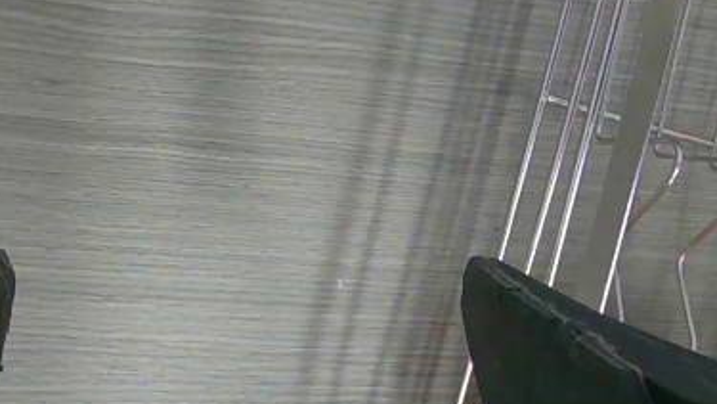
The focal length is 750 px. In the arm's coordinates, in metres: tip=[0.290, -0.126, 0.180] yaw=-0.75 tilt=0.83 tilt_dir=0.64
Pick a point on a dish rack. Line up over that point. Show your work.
Dish rack: at (704, 110)
Going straight down, the gripper lands at: (168, 195)
Gap right in the picture ≈ 0.255 m
Gap up in the picture ≈ 0.038 m
Picture right, in the arm's axes = (cos(yaw), sin(yaw)) = (cos(-0.75), sin(-0.75)) = (0.732, -0.682)
Picture up, in the arm's axes = (-sin(yaw), cos(yaw)) = (0.682, 0.732)
Move = gap right × picture right + gap up × picture up = 0.255 × (0.732, -0.682) + 0.038 × (0.682, 0.732) = (0.213, -0.146) m
Goal = tip + move = (0.290, -0.126) + (0.213, -0.146) = (0.503, -0.272) m
Distance to move = √(0.213² + (-0.146)²) = 0.258 m
Already lined up (within 0.02 m)? 0.258 ≥ 0.02, so no
